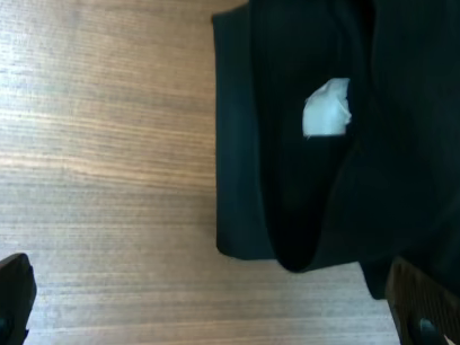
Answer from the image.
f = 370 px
| the garment seen at 430,18 distance from fingertips (m) | 0.22 |
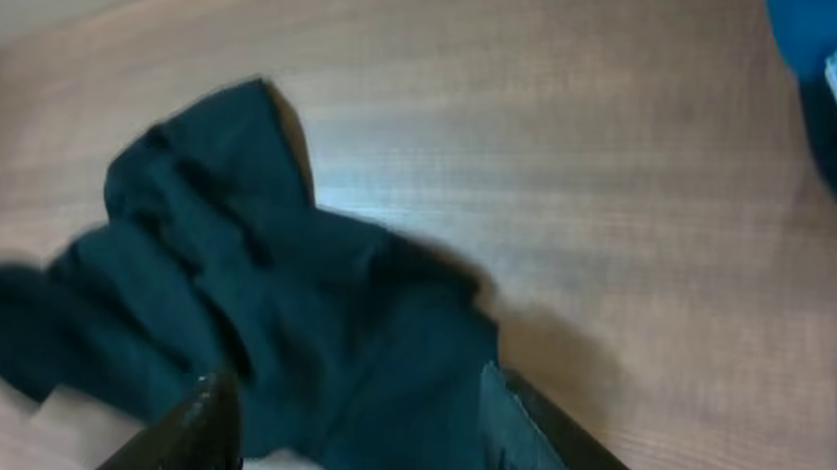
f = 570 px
| the dark cloth seen at 228,279 distance from fingertips (m) | 0.32 |
